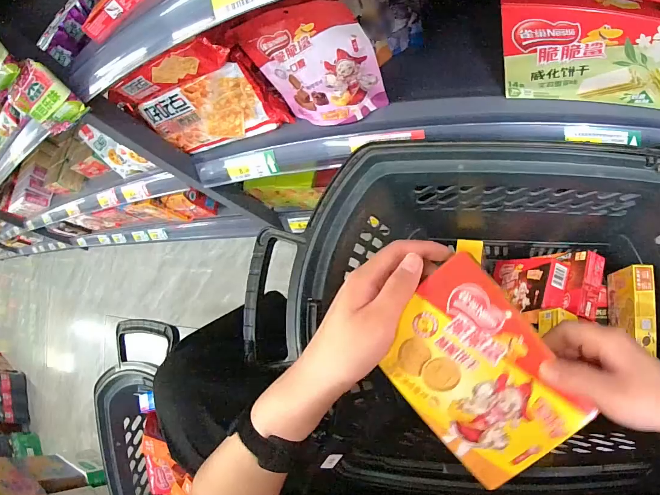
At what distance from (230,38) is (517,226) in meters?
0.494

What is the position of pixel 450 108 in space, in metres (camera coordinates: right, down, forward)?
(0.131, -0.165, 0.401)

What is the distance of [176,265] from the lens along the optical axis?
45.71 inches

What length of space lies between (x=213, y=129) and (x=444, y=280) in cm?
42.4

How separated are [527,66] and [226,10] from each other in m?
0.294

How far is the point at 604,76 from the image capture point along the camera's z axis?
28.0cm

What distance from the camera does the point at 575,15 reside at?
0.234 metres

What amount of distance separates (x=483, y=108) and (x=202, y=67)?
0.336 meters

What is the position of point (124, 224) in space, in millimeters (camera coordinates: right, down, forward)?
(-698, -82, 1099)

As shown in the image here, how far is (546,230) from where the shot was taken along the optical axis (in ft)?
1.726

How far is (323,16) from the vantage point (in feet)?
1.107

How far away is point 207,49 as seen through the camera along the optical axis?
353 millimetres

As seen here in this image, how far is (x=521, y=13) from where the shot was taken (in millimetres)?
260

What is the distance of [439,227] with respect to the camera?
58.9 cm

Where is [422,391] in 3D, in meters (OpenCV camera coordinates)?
(0.058, 0.096, 0.230)

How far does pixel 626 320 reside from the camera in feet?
1.253
